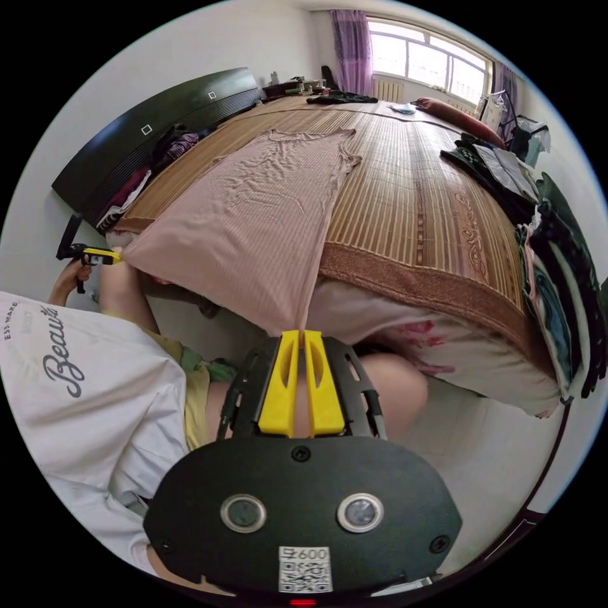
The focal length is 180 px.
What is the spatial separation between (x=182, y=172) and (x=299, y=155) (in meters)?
0.59

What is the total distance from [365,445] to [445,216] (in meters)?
0.42

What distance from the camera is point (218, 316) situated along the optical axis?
1021 mm

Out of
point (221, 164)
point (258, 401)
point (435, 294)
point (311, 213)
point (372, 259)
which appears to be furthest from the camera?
point (221, 164)

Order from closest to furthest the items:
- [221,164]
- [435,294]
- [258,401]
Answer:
[258,401] < [435,294] < [221,164]

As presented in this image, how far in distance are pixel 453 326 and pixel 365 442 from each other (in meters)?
0.28

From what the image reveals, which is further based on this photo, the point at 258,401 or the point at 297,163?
the point at 297,163

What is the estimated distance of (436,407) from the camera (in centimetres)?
34.8

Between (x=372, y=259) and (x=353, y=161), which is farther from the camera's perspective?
(x=353, y=161)

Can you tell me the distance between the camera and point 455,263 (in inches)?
8.87

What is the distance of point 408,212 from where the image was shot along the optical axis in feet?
1.00

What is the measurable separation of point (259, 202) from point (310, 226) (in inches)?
6.01

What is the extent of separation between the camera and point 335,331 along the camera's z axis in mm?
304

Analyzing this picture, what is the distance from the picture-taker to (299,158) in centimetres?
43.0

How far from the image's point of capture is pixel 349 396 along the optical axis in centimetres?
6.9

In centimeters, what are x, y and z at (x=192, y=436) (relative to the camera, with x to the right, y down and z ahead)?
(-20.9, 23.4, 25.3)

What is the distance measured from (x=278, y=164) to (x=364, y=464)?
63.1 centimetres

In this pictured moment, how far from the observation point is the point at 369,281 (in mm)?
257

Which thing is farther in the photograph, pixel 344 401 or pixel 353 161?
pixel 353 161

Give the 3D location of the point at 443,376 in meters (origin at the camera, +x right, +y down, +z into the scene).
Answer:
(0.317, 0.141, 0.310)

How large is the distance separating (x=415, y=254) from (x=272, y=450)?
33.4 centimetres

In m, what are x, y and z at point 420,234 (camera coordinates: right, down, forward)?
(0.222, -0.149, 0.274)

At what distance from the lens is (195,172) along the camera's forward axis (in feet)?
1.73
